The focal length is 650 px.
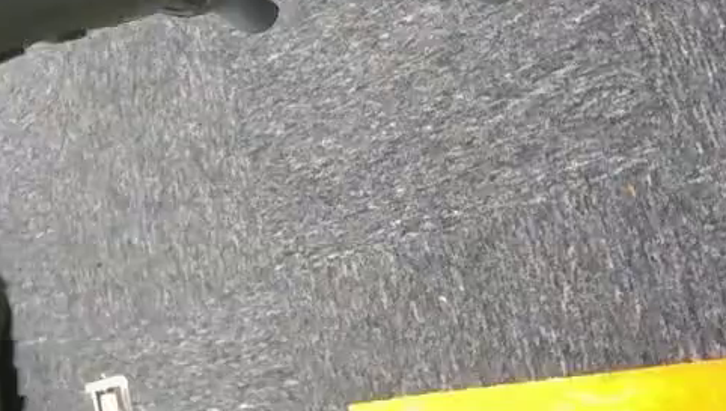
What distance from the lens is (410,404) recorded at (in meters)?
0.62

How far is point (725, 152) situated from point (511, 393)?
0.859 feet

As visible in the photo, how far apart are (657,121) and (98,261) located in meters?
0.72

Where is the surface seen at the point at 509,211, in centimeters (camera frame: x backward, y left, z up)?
(-56.4, -12.8, -0.5)

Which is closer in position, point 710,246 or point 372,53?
point 710,246

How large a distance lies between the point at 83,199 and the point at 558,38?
0.68 m

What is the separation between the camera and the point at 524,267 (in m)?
0.56

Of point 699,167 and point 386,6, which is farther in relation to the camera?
point 386,6

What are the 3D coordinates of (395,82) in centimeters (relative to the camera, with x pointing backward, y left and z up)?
(-62.5, -3.1, 12.0)

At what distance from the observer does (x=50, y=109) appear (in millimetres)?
938

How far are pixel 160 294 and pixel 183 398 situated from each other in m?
0.13

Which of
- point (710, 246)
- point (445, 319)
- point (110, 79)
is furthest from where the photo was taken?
point (110, 79)

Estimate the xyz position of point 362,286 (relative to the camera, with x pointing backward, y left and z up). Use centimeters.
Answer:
(-65.2, 0.1, -8.2)

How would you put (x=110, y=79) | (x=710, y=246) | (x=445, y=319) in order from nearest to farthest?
(x=710, y=246)
(x=445, y=319)
(x=110, y=79)

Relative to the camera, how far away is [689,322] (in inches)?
19.06

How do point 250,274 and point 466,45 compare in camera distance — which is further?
point 250,274

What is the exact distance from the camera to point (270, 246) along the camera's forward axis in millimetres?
719

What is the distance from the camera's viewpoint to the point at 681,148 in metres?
0.49

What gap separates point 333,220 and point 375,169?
74 mm

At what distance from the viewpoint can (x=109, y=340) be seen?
0.87 metres

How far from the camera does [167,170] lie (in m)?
0.81

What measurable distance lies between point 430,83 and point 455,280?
7.29 inches

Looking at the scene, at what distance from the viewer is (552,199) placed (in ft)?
1.78
